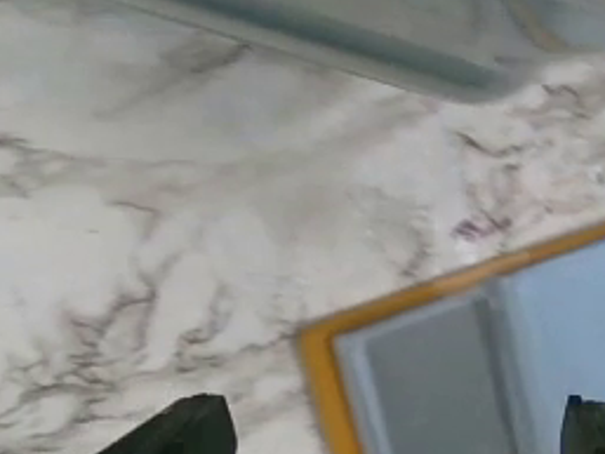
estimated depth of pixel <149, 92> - 13.0in
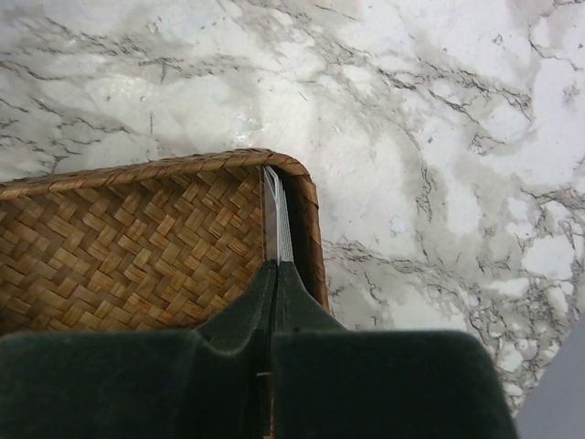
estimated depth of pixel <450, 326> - 11.6in
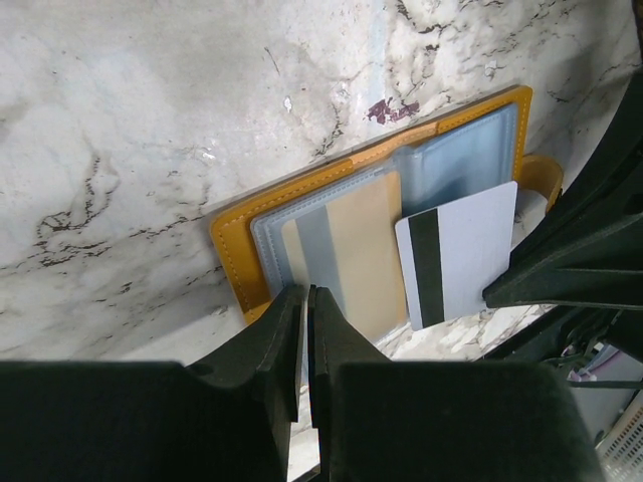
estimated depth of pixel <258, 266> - 5.7in
